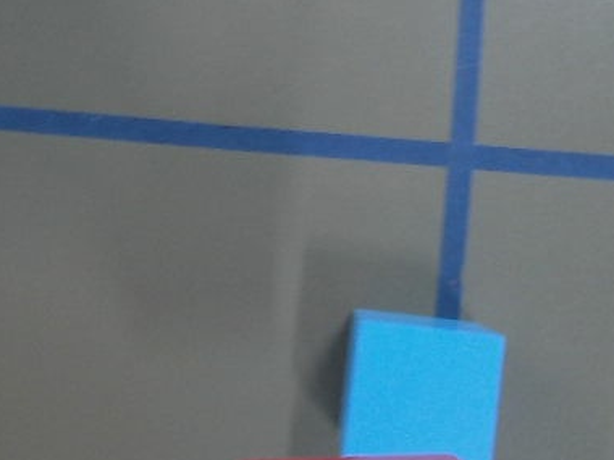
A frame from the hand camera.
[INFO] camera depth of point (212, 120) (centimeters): 25.3
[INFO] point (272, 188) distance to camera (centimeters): 25.2
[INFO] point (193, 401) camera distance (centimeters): 25.1
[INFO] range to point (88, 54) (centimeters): 25.4
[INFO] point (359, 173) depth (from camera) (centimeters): 25.2
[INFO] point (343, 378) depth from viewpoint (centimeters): 25.0
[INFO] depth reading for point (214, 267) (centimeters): 25.2
